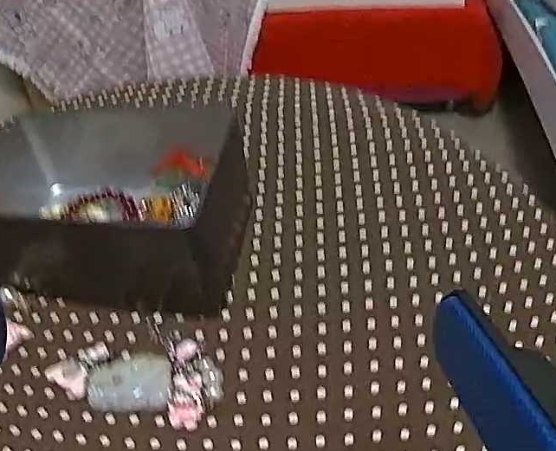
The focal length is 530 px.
Q: Can you tell if the dark metal rectangular tin at (125, 249) is more than 20 centimeters away from the camera? Yes or no?
A: yes
Q: Can you tell how much farther the camera is from pixel (434, 155) than from pixel (72, 374) (centimetres)?
A: 9.6 centimeters
Q: What's the depth to the pink-and-silver loose jewelry at (186, 391) (centimetres)?
A: 23.1 centimeters
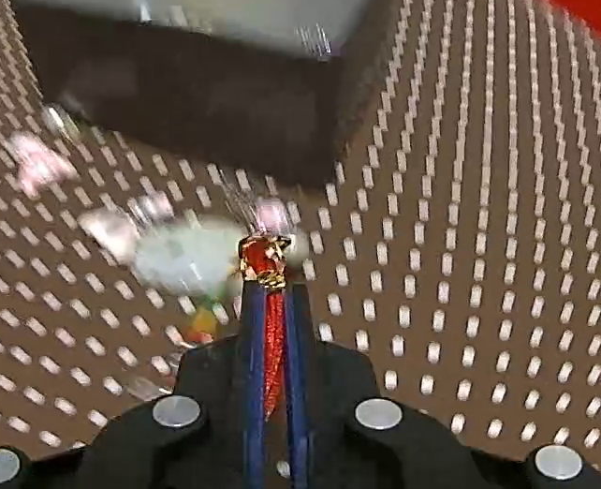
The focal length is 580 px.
Q: Can you tell if pixel (416, 215) is more than 40 centimeters away from the camera? Yes or no?
A: no
Q: Can you tell how much farther the camera is from pixel (95, 155) than from pixel (84, 339) (centimetres)?
A: 5.0 centimeters
Q: What's the depth to pixel (136, 417) (centimetres)?
A: 8.0 centimeters
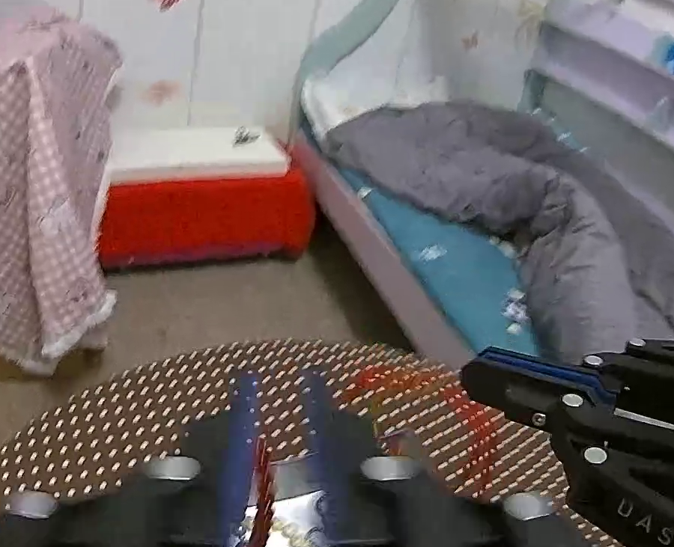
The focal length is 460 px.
Q: Can you tell if pixel (432, 435) is more than 60 centimeters away from the camera? Yes or no?
A: no
Q: Can you tell how much farther the camera is from pixel (243, 274) than from pixel (338, 492) (centimetres)?
A: 146.8 centimeters
Q: What's the depth to pixel (338, 504) (centimetres)?
A: 7.3 centimeters
